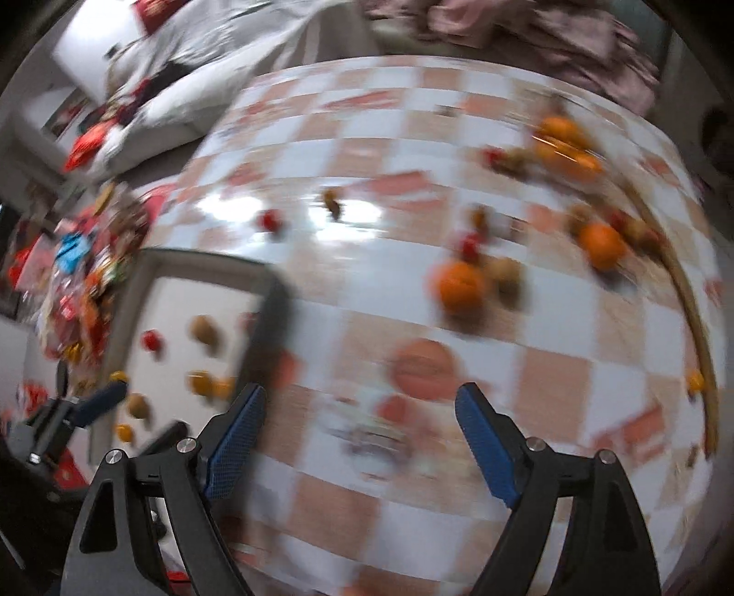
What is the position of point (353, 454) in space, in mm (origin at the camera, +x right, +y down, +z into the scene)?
(-5, 98, 179)

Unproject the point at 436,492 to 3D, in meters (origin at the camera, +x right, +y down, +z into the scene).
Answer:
(0.052, 0.121, 0.158)

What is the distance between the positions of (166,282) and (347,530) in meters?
0.306

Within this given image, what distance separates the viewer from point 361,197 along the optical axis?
23.9cm

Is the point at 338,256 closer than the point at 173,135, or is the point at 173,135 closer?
the point at 338,256

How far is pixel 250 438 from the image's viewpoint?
0.307 ft

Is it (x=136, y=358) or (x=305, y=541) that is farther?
(x=136, y=358)

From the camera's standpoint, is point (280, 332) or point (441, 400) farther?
point (280, 332)

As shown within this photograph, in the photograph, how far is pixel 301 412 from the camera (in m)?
0.195

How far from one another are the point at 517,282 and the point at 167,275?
0.346 m

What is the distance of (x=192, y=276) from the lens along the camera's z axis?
10.12 inches

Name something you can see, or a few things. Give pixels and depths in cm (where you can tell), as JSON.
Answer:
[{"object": "tray", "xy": [201, 266], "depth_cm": 25.0}, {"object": "thin wooden hoop", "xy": [693, 313]}]

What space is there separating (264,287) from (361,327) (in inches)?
2.97

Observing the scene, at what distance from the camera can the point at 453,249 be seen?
205 millimetres

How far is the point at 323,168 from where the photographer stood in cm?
26.2

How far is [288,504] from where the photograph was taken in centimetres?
17.6

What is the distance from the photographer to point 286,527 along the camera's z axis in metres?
0.169

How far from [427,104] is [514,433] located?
0.348 m
